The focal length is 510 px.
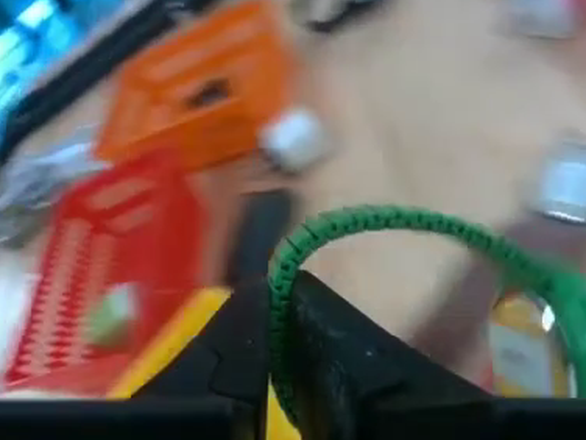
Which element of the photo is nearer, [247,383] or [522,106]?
[247,383]

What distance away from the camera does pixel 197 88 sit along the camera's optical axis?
17.02 inches

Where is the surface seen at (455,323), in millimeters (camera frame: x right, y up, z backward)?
(68, -44, -225)

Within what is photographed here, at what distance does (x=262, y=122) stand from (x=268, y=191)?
0.169 feet

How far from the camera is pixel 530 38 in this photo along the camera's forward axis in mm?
287

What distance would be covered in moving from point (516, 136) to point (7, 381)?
30.7 cm

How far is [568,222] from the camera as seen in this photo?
8.58 inches

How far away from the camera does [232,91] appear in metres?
0.414

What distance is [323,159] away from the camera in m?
0.321

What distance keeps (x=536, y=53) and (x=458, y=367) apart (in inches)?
6.78

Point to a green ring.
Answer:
[471,231]

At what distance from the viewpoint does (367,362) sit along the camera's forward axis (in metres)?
0.069

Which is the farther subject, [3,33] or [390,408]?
[3,33]

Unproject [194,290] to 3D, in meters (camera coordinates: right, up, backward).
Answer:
(-0.063, -0.044, -0.313)

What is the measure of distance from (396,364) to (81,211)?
1.141ft

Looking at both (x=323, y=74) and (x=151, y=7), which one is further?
(x=151, y=7)

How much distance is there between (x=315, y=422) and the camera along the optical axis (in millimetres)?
81

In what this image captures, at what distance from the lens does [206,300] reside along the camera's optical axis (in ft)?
0.747
